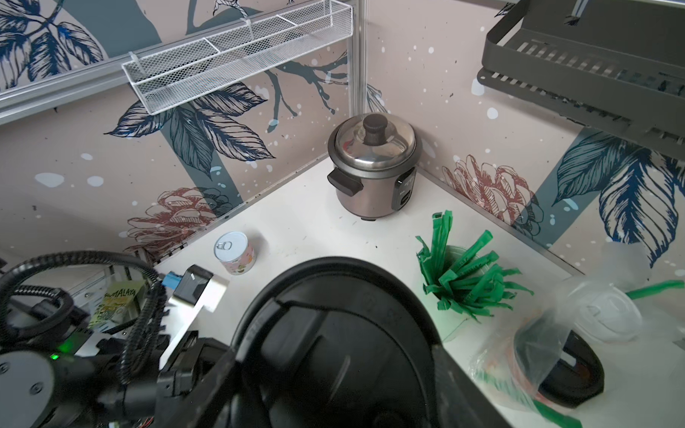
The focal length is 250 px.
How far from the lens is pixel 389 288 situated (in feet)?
0.33

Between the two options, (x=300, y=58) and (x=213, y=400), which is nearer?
(x=213, y=400)

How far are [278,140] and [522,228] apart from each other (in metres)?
0.68

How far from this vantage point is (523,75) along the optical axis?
343 mm

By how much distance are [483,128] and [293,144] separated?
51.4 centimetres

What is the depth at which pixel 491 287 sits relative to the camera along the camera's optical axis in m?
0.35

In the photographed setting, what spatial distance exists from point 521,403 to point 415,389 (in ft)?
1.10

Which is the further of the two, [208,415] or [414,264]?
[414,264]

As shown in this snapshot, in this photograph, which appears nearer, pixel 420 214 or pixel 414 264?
pixel 414 264

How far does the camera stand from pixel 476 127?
1.974 feet

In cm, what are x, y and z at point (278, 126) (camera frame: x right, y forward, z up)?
(-18.2, 71.3, 23.1)

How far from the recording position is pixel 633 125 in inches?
11.43

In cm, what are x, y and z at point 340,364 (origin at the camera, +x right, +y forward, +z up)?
(-0.1, 9.0, -5.0)

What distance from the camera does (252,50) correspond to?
51.2 centimetres

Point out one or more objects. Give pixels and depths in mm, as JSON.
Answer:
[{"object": "white lid", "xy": [607, 312], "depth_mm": 326}, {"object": "black-lidded cup", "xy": [564, 367], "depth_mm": 293}]

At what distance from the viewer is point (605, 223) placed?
500mm

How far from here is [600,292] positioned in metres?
0.33

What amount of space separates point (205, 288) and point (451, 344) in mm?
438
